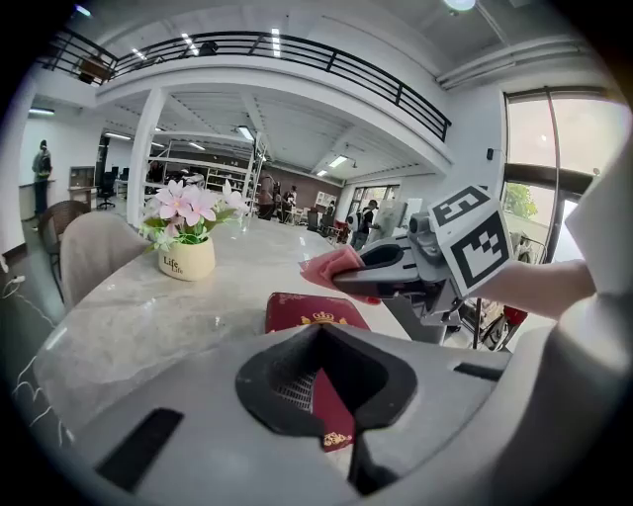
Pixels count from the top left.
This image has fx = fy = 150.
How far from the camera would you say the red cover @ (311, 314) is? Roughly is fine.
I'd estimate 22 cm.

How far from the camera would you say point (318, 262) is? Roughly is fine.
I'd estimate 19 cm.

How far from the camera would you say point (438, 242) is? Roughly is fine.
I'd estimate 10 cm.

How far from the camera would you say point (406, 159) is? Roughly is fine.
I'd estimate 279 cm.

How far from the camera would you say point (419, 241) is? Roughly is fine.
I'd estimate 14 cm.

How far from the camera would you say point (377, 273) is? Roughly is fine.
I'd estimate 16 cm.

